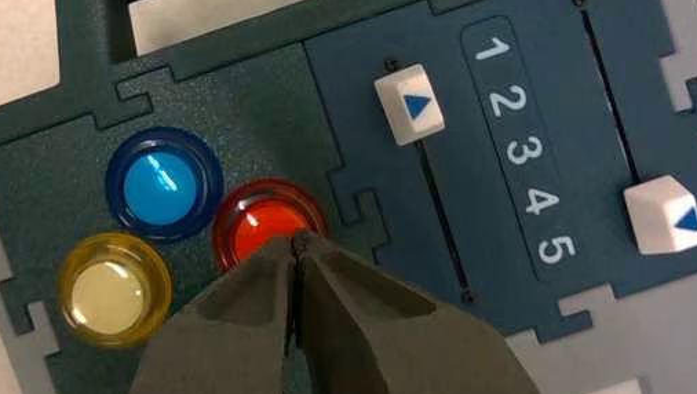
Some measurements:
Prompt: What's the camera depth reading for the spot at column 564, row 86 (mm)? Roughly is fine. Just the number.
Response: 174

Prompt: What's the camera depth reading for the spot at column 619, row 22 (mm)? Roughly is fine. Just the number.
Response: 174

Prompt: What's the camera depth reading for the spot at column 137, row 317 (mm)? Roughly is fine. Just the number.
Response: 155

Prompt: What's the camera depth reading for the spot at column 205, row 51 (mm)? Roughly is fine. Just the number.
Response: 157

